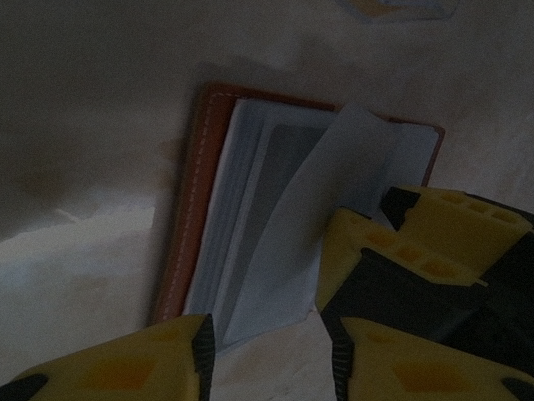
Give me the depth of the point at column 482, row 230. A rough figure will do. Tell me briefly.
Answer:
17 centimeters from the camera.
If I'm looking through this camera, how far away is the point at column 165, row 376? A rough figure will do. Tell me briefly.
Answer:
Its depth is about 6 centimeters.
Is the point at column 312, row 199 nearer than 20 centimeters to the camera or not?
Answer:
yes
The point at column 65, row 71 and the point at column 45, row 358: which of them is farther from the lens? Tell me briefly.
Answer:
The point at column 45, row 358, it's more distant.
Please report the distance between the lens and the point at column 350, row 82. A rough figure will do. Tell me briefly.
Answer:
16 centimeters, roughly.
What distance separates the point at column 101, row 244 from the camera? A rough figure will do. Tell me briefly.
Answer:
It's 12 centimeters away.
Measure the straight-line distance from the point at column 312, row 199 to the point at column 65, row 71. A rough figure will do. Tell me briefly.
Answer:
That's roughly 9 centimeters.
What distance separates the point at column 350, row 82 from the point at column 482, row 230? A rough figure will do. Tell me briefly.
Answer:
Around 9 centimeters, point to point.
